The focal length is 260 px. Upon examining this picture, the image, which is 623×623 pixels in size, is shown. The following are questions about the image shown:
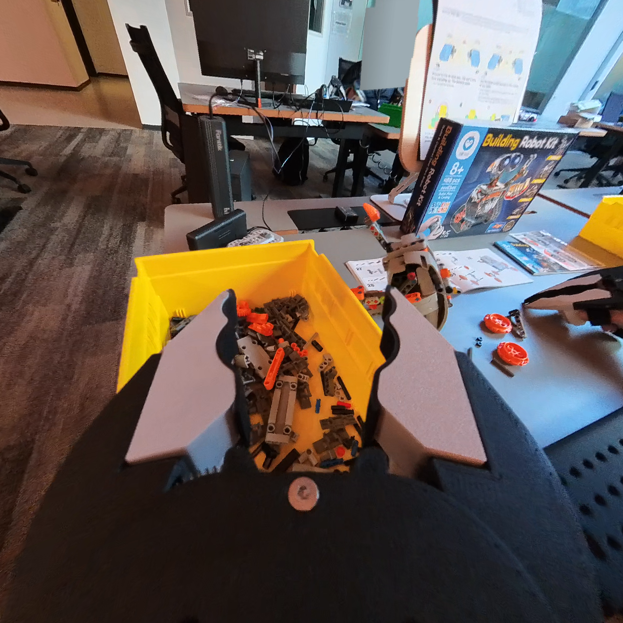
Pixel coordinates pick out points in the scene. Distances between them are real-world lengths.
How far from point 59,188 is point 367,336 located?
2.978 metres

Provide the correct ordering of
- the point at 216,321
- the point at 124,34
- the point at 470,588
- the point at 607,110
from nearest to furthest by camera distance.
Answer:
the point at 470,588 → the point at 216,321 → the point at 124,34 → the point at 607,110

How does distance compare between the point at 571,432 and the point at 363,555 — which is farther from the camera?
the point at 571,432

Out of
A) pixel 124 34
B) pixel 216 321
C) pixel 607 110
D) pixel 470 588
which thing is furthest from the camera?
pixel 607 110

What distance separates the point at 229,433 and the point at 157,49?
4.774 meters

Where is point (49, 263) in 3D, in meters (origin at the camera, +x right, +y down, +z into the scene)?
(-1.474, -0.271, 1.470)

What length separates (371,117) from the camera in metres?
1.607

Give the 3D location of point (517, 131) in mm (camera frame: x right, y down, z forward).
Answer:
(384, -334, 486)

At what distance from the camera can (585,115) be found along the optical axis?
7.755 feet

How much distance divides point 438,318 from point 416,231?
341 mm

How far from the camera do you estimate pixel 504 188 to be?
22.63 inches

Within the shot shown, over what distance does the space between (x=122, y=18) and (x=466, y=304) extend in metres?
4.659

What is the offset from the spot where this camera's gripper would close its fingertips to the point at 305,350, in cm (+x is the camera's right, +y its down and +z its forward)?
(-0.7, 6.4, 18.4)

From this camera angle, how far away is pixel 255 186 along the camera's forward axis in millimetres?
2575

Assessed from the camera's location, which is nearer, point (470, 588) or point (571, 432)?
point (470, 588)

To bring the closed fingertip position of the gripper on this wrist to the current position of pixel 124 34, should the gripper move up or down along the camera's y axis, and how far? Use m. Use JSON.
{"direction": "up", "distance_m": 3.096}

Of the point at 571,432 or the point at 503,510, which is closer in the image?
the point at 503,510

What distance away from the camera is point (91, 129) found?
3344 mm

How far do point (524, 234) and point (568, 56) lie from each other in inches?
261.44

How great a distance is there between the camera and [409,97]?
0.505 meters

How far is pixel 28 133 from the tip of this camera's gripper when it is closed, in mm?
4705

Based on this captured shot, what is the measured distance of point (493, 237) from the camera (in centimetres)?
66.2

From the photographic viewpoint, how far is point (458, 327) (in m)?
0.413

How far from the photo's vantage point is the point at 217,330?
99 millimetres

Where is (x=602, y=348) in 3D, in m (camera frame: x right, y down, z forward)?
(0.459, 0.059, 0.413)

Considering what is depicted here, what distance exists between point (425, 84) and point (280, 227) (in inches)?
15.41

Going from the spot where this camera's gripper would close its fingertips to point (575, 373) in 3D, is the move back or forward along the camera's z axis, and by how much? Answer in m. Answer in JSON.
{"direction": "forward", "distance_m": 0.217}
